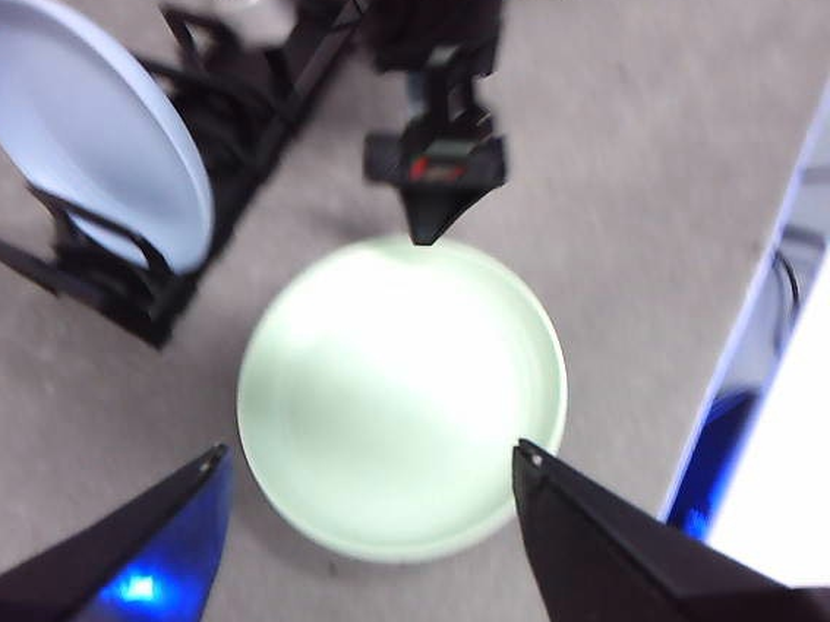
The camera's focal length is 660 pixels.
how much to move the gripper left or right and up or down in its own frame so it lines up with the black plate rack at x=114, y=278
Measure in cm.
left: 18.6; down: 6.2
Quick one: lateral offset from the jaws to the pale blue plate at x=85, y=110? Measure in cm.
left: 18.7
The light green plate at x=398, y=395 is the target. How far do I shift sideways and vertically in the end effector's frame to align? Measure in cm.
right: 1.7; down: 11.5
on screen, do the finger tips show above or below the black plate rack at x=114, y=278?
below
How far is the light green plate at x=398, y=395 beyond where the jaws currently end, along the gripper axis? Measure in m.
0.265
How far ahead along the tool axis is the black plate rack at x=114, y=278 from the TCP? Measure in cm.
35.0
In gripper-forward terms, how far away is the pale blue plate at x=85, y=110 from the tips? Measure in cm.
34.3
